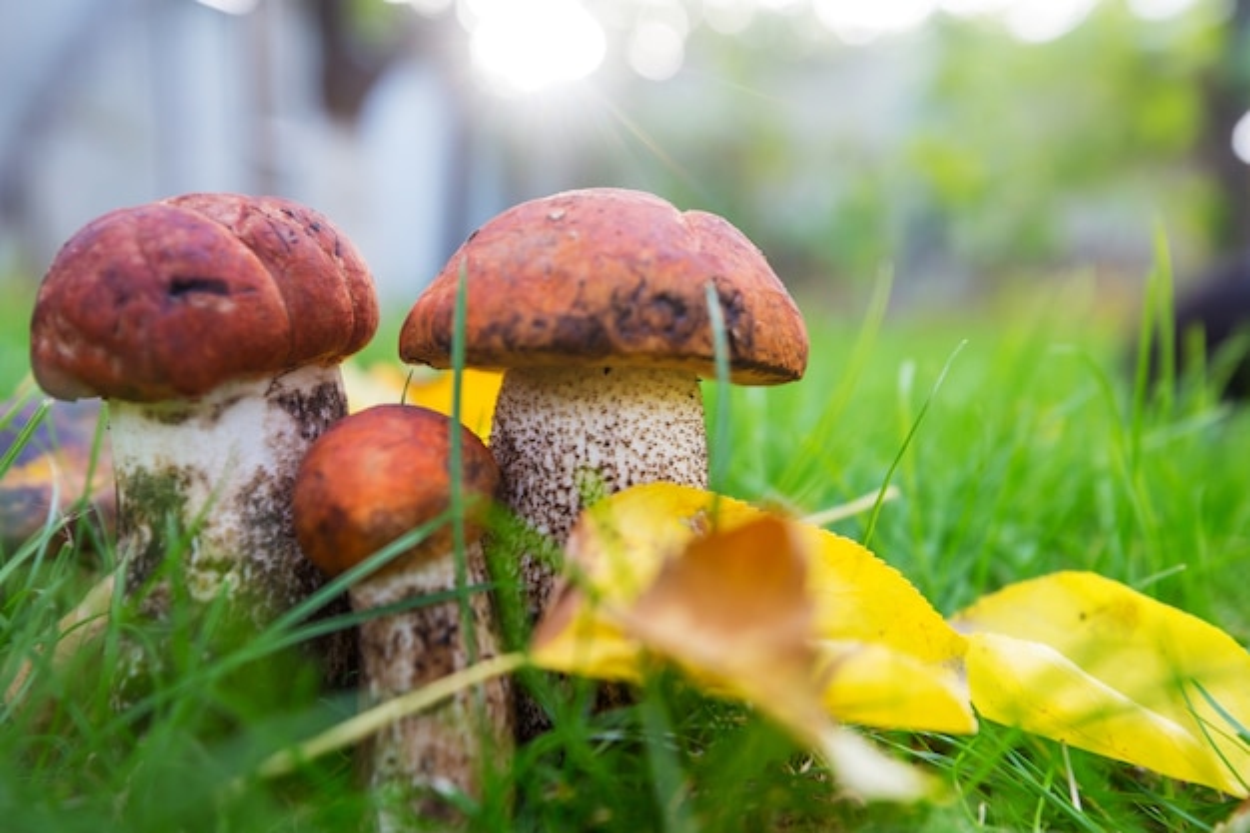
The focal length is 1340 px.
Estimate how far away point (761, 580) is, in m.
0.22
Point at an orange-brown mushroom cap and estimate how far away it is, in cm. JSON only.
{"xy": [612, 292], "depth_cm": 28.0}
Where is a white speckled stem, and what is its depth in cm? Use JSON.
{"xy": [420, 664], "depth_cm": 27.2}
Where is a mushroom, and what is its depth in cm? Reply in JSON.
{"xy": [206, 378], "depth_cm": 28.1}
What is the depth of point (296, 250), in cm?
29.7
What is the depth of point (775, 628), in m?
0.22
